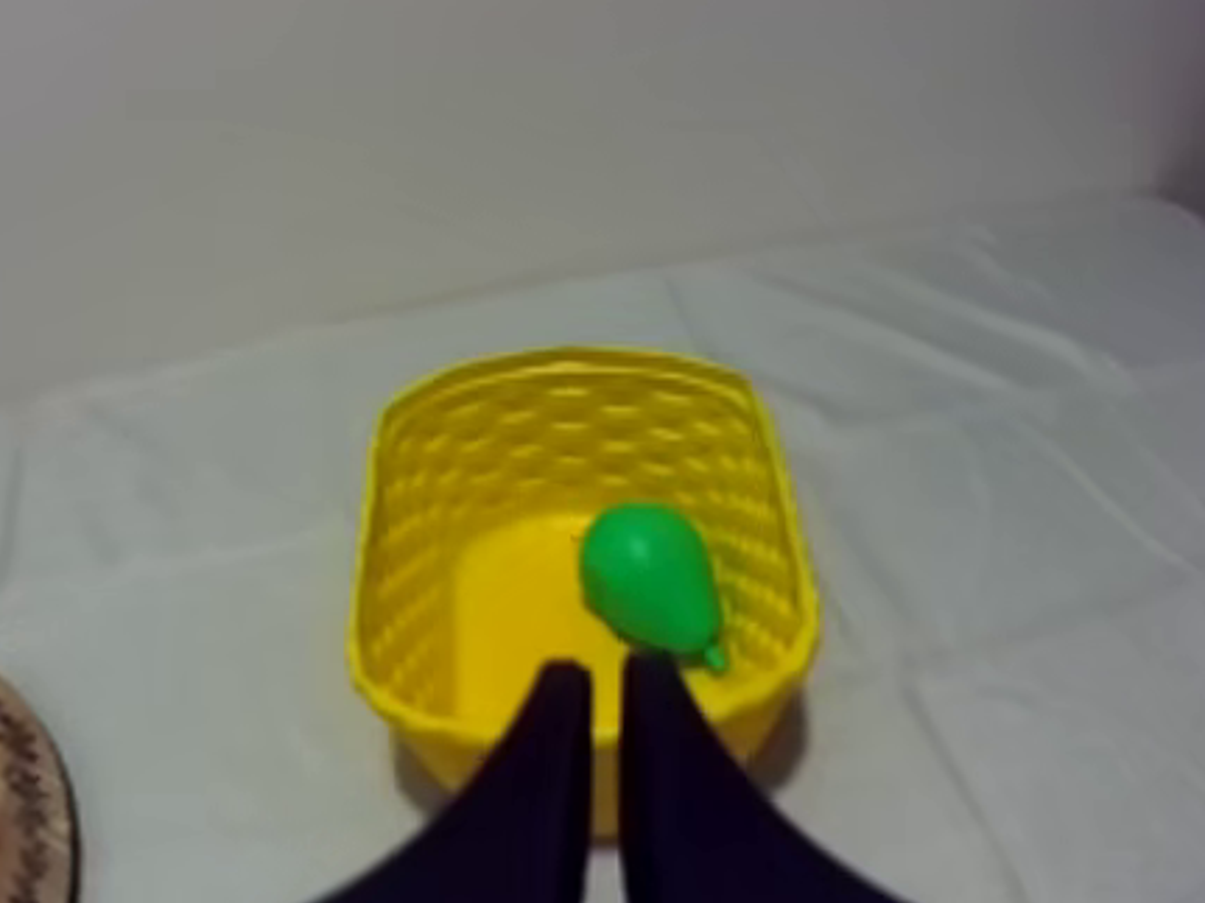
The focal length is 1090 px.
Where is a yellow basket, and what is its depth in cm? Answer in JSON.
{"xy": [412, 554], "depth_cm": 49.5}
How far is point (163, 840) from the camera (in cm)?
43.0
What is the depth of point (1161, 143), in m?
0.820
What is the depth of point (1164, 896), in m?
0.405
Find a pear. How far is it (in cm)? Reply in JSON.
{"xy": [650, 577], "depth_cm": 50.1}
